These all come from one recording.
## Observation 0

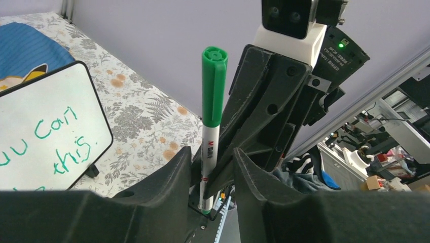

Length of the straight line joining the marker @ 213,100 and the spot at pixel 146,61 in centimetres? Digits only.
81.7
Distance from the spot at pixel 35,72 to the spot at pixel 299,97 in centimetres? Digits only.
65.3
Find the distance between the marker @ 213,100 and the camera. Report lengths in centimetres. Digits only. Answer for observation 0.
11.1
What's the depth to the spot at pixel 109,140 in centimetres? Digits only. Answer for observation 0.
52.4
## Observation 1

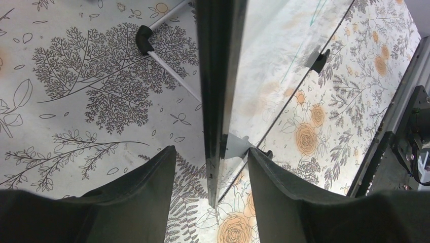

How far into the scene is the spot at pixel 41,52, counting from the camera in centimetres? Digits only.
15.4
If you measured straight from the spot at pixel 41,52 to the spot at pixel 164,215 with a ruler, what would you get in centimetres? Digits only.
14.6
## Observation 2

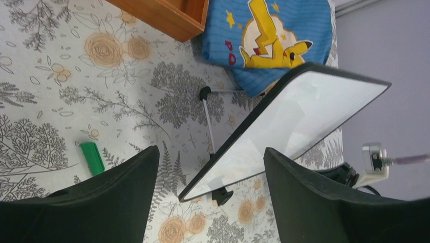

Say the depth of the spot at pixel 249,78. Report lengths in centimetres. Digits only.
37.1
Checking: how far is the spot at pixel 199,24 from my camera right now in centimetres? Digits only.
27.7
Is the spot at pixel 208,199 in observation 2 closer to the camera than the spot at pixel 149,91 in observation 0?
yep
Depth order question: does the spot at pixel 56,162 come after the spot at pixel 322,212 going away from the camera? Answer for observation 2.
yep
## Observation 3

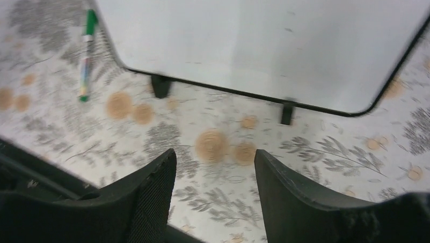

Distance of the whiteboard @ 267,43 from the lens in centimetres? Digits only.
20.9
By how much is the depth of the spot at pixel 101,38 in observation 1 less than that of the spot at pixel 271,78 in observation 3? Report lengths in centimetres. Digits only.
5.9
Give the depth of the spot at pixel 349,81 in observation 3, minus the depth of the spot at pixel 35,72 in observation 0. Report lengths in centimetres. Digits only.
-34.4
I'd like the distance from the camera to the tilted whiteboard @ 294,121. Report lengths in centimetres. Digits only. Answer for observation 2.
22.6
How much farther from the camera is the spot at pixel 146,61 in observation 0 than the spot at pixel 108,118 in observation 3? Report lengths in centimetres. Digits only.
52.0
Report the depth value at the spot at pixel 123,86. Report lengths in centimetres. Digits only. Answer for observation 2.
25.6
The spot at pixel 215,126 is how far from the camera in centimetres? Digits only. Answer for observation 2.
34.8
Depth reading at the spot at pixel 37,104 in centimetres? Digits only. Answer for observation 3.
36.0
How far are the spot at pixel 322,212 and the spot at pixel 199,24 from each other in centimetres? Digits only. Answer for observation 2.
26.1
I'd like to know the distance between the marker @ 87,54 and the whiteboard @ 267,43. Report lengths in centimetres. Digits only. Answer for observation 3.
28.1
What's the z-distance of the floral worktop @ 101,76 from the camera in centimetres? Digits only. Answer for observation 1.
17.1
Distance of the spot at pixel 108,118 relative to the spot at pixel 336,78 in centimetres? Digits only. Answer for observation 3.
28.7
